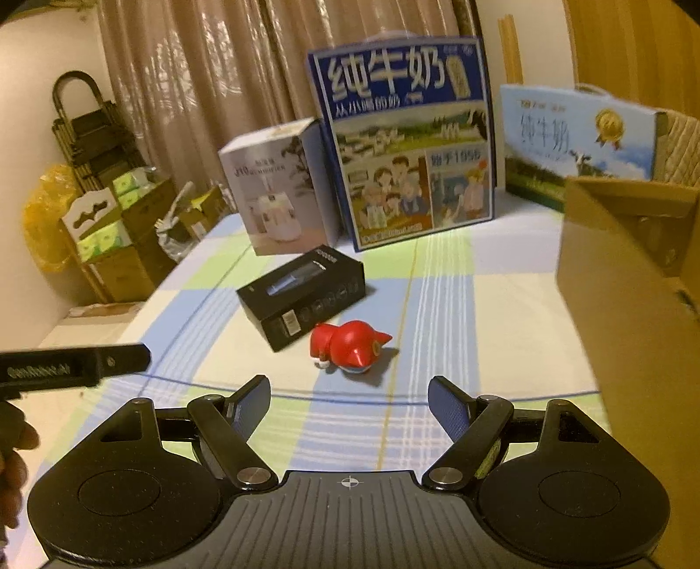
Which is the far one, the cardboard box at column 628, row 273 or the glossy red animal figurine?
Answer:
The glossy red animal figurine is further.
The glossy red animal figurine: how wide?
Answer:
Looks like 1.7in.
